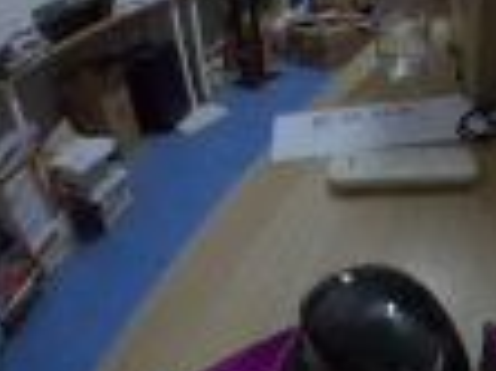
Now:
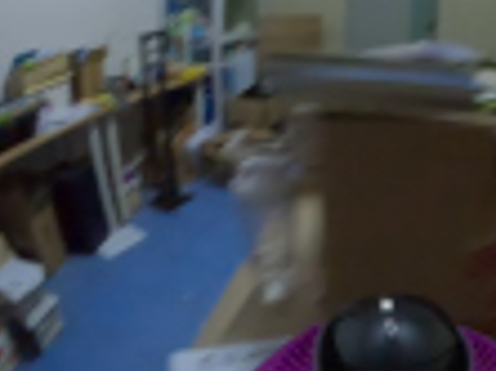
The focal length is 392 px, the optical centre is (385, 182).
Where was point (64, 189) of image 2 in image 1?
[141, 68]
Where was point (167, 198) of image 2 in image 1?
[252, 77]
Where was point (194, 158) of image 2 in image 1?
[280, 38]
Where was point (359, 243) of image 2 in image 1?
out of view
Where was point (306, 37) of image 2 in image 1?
out of view
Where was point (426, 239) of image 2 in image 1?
out of view
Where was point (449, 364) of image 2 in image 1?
on the gripper
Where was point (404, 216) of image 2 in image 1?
out of view
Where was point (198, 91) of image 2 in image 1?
out of view
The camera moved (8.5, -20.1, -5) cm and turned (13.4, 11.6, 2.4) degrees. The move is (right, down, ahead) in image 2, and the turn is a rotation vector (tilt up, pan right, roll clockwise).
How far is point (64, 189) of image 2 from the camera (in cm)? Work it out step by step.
Same point in image 1: (141, 68)
Lens distortion: too large to triangulate
Depth ≈ 155.5 cm
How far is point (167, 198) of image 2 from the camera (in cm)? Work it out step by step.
Same point in image 1: (252, 77)
Lens distortion: too large to triangulate
Depth ≈ 226.9 cm
